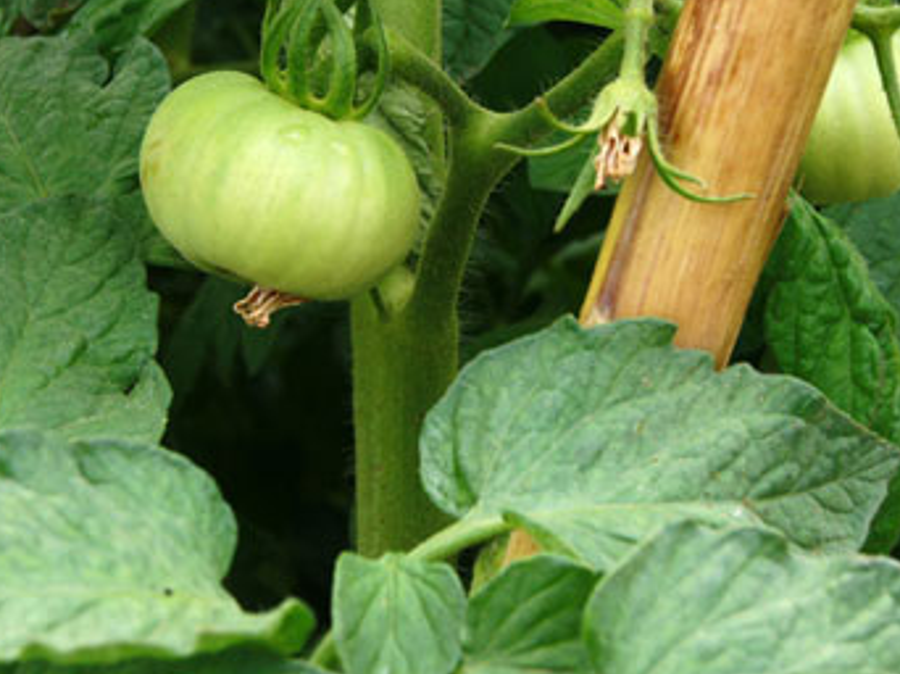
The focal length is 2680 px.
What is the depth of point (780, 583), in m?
0.464
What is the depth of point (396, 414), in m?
0.619
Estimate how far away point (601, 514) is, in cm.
49.6
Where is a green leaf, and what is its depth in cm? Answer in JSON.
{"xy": [780, 635], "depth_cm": 46.0}
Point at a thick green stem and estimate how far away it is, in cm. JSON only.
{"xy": [403, 314], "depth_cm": 61.2}
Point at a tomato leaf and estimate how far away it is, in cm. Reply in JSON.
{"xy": [648, 446], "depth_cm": 50.8}
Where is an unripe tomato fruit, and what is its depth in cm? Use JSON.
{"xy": [277, 190], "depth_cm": 53.6}
